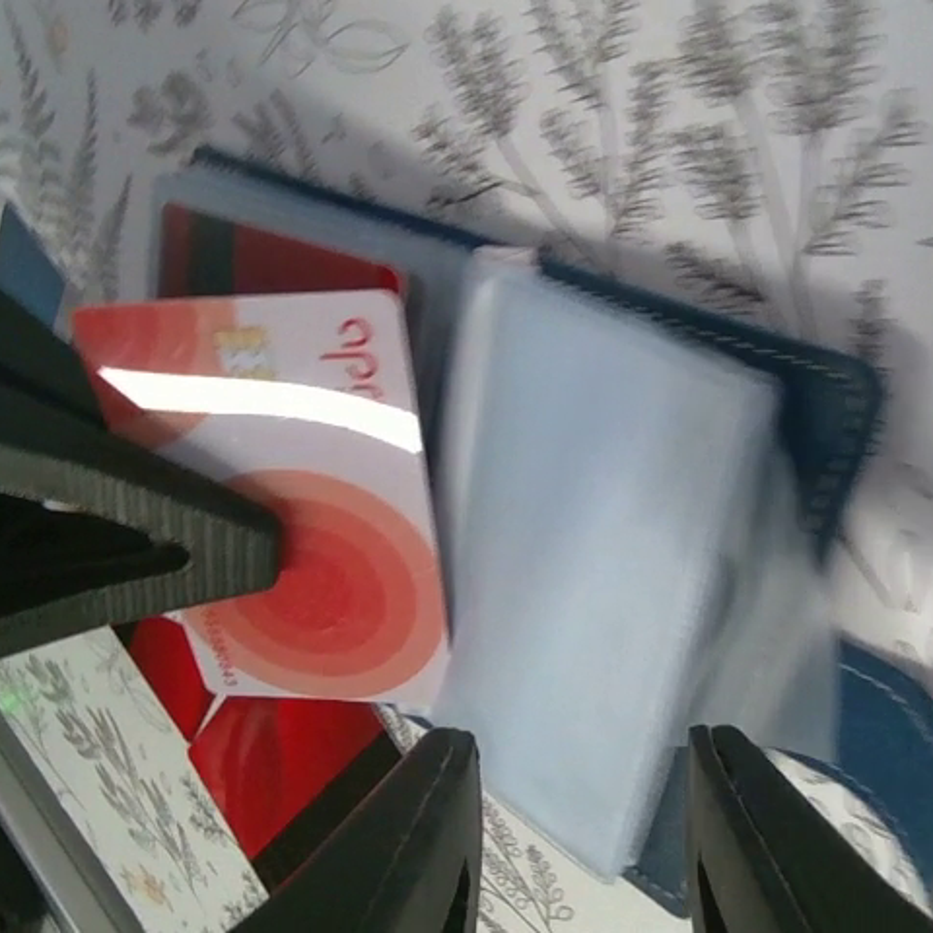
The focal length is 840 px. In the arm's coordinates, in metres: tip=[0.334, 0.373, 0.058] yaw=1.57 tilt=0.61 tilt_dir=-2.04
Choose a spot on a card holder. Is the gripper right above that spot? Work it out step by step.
Card holder: pixel (897, 762)
Where the gripper would land: (728, 659)
Gap right in the picture ~ 0.023 m
Gap up in the picture ~ -0.015 m
Picture right, in the arm's axes = (cos(yaw), sin(yaw)) = (cos(1.57), sin(1.57)) = (0.001, 1.000)
Picture up, in the arm's axes = (-sin(yaw), cos(yaw)) = (-1.000, 0.001)
Move = gap right * picture right + gap up * picture up = 0.023 * (0.001, 1.000) + (-0.015) * (-1.000, 0.001) = (0.015, 0.023) m
New position = tip + move = (0.334, 0.373) + (0.015, 0.023) = (0.349, 0.396) m
Length of the move = sqrt(0.015**2 + 0.023**2) = 0.027 m
Lined up (within 0.02 m)? 0.027 >= 0.02, so no
